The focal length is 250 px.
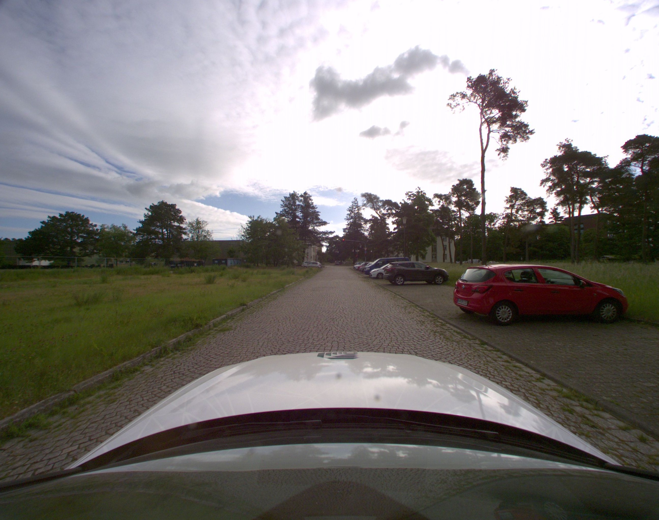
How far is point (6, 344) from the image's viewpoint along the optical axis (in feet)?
14.1

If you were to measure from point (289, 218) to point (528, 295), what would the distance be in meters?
62.3

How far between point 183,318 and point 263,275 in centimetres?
1763

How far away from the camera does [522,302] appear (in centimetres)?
604

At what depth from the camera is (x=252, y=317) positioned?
7094 millimetres

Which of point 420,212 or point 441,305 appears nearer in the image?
point 441,305

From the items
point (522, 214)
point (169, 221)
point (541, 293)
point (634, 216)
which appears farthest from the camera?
point (169, 221)

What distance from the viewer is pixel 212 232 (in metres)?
73.6

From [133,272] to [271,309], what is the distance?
2439cm

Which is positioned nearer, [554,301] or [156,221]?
[554,301]

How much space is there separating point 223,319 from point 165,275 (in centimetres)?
1956

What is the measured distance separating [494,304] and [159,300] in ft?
35.4

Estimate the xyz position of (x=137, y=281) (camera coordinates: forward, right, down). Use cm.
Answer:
(1886, -1507, 175)

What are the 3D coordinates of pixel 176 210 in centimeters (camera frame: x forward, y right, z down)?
(7399, -4739, -1417)

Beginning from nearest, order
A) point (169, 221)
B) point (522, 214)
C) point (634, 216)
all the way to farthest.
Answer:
point (634, 216) < point (522, 214) < point (169, 221)

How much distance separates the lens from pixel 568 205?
147 feet

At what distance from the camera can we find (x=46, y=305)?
862 cm

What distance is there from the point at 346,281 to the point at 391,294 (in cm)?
747

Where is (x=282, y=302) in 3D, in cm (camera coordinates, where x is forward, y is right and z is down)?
(937, -196, 165)

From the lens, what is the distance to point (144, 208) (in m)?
67.8

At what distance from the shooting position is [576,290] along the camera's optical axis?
605 centimetres

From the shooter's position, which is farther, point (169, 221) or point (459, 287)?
point (169, 221)

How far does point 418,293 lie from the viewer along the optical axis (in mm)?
11902
